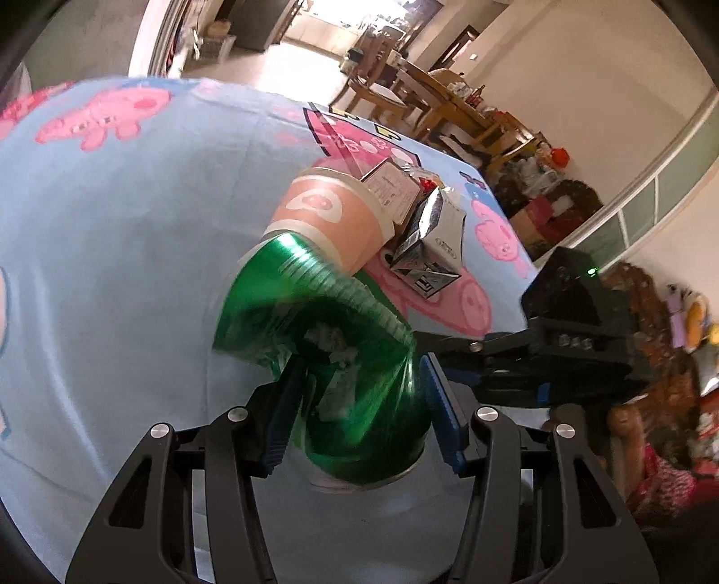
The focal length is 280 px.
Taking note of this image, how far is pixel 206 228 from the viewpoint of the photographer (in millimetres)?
165

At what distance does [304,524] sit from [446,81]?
2955 mm

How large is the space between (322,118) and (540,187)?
6.888 feet

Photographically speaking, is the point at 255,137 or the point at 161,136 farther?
the point at 255,137

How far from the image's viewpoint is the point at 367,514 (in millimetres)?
131

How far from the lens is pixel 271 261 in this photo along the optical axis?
9.1 cm

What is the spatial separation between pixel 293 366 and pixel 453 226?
0.203 m

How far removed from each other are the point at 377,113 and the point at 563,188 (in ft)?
6.123

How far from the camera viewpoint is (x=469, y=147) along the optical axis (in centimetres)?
186.9

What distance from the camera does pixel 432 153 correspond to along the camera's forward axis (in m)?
0.490

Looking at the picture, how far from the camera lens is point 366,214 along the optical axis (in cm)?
18.5

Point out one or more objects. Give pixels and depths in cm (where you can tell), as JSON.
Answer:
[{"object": "green foil bag", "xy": [333, 355], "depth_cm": 9.9}, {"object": "blue cartoon-print cloth", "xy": [113, 252]}, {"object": "pink paper cup", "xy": [333, 220], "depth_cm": 16.2}, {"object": "grey carton", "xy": [432, 252], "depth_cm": 20.9}, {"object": "small box", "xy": [391, 189], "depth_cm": 26.1}]

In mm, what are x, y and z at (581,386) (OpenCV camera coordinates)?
(130, 54, 118)

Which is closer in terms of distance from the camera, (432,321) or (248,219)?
(248,219)

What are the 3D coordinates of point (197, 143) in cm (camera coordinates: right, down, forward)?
(-15.3, -14.1, 19.6)

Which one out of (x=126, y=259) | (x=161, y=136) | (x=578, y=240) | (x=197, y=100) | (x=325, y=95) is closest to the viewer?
(x=126, y=259)

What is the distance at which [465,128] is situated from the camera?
1.857m

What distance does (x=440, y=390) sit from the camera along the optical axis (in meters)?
0.087
